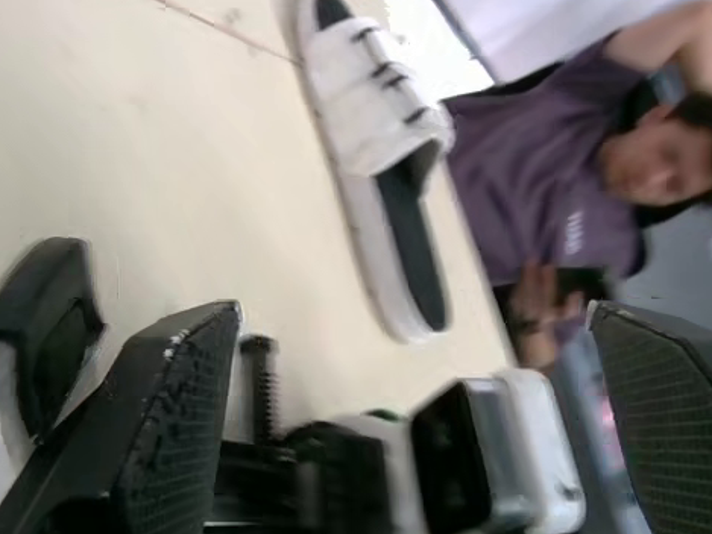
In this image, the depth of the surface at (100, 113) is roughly 23.5 centimeters.
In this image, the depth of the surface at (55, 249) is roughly 9.9 centimeters.
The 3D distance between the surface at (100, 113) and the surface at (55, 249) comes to 15.6 centimeters.
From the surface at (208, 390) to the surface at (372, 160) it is 31.3 centimeters.
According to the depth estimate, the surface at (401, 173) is 43.3 centimeters from the camera.
